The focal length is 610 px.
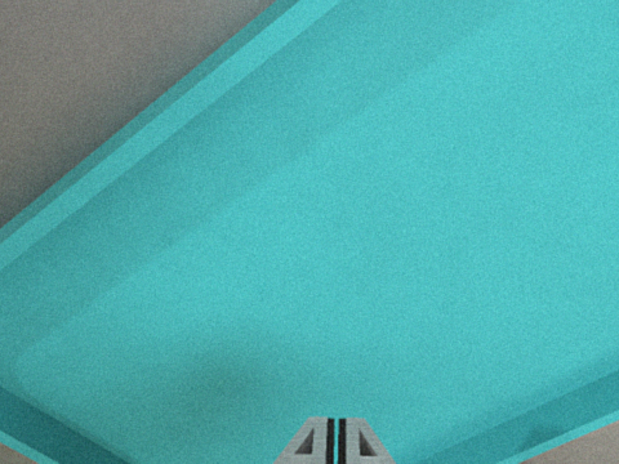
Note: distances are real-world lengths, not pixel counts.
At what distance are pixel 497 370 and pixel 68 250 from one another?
0.138m

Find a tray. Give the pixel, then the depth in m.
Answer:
(375, 241), 0.169 m

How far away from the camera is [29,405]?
0.681 feet

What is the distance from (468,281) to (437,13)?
7.9cm

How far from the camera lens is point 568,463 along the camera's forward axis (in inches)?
9.27

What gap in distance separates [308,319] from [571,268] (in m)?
0.079

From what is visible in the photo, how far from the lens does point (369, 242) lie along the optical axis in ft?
0.557

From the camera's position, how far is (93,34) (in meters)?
0.140

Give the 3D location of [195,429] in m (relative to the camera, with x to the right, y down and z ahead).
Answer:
(-0.040, 0.070, 0.217)

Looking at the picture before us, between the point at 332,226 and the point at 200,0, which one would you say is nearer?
the point at 200,0

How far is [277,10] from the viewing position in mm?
126

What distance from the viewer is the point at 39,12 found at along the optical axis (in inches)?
5.40

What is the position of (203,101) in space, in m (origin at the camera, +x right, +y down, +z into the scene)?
(-0.023, -0.028, 0.131)

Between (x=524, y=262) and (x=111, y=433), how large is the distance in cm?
15.2

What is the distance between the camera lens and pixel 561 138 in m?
0.151

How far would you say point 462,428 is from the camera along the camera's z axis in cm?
21.7
